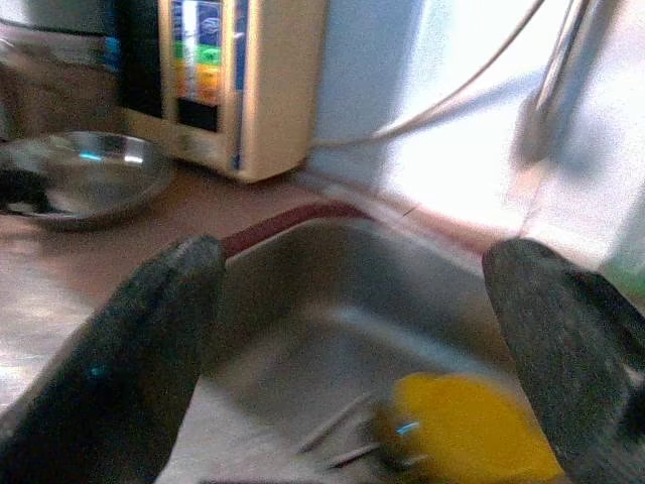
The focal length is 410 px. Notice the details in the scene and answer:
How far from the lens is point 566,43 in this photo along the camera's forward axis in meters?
0.389

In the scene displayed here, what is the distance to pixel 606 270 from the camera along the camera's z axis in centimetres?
42.1

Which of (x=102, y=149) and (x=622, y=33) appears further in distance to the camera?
(x=102, y=149)

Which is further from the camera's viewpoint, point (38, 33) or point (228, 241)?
point (38, 33)

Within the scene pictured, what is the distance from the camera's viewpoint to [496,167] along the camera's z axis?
0.481 metres

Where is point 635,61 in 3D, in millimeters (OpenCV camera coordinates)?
(302, -168, 389)

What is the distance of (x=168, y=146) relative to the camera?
1.650ft

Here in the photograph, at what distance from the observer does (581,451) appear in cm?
6.8

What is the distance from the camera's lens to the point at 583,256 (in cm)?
46.2

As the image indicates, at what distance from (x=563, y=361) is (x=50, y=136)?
1.697 ft

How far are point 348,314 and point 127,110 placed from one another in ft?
1.272

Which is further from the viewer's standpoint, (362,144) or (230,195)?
(362,144)

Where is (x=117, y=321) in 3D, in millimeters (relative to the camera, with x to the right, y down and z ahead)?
(-31, 13, 62)

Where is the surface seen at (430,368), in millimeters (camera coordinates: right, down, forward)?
(128, 157, 475)

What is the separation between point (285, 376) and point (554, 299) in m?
0.409

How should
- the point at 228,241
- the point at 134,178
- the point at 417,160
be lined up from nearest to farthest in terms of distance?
the point at 228,241
the point at 134,178
the point at 417,160

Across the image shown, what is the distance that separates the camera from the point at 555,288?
76 mm

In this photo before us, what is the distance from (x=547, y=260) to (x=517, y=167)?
0.434m

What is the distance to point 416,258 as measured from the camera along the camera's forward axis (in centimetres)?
47.0

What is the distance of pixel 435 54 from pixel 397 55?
4.8cm

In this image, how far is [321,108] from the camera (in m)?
0.573

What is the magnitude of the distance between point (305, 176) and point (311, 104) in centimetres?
10.0

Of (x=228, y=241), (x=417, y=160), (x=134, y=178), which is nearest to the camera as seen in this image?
(x=228, y=241)
